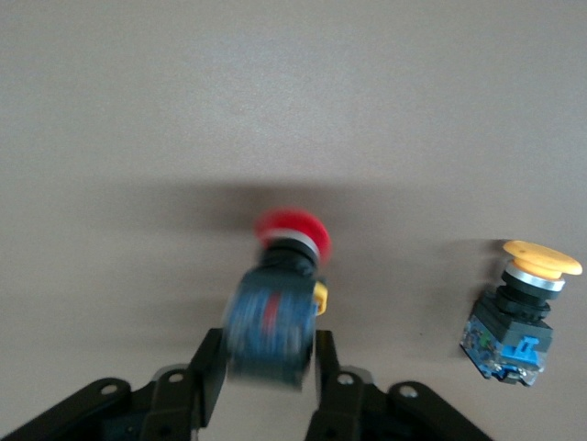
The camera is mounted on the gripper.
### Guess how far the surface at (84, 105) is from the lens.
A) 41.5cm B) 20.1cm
B)

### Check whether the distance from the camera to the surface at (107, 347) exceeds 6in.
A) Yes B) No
A)

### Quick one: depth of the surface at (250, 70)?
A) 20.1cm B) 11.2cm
A)

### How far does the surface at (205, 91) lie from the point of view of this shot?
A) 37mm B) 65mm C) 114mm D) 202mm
D)

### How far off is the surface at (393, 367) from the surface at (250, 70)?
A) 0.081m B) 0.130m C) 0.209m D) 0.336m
C)

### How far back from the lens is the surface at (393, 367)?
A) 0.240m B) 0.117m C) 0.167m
A)

